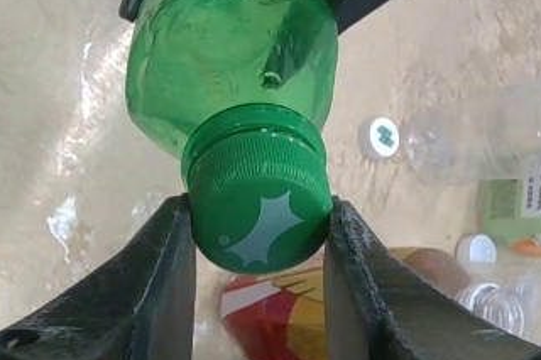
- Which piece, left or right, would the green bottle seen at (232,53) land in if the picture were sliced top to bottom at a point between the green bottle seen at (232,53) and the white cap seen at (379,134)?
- Left
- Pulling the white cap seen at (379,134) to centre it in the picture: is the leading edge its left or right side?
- Left
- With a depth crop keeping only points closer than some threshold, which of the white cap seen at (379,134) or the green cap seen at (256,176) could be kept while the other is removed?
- The green cap
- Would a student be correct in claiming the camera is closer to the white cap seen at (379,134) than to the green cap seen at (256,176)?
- No
